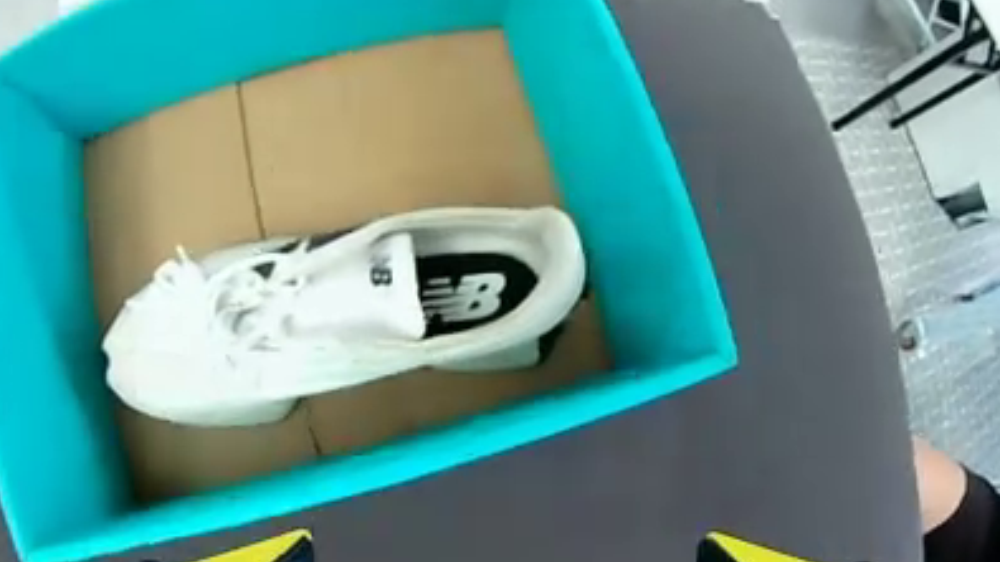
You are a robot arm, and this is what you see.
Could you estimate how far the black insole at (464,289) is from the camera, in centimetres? About 30.9 cm
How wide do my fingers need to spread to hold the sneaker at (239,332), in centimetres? About 7.3 cm
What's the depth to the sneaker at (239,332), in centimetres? About 23.6 cm
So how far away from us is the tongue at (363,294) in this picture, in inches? About 9.6 in
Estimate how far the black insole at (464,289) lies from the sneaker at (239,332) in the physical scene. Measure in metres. About 0.131 m
